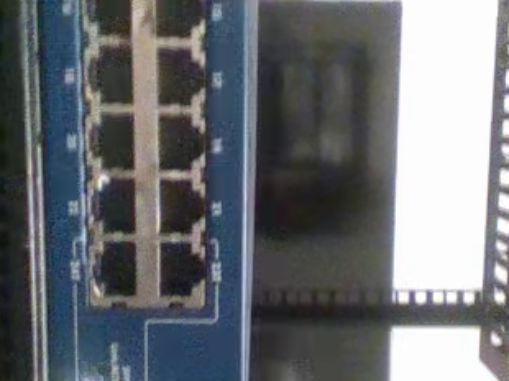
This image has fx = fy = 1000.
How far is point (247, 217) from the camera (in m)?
0.226
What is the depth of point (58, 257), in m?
0.221
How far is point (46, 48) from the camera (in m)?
0.213
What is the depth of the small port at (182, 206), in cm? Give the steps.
Physical span ≈ 1.1 cm
Edges: (182, 181), (182, 232)
Span in pixels = 232 - 181 = 51 px
Distance from the camera = focal length × physical span / span in pixels = 1000 × 1.1 / 51 = 21.6 cm
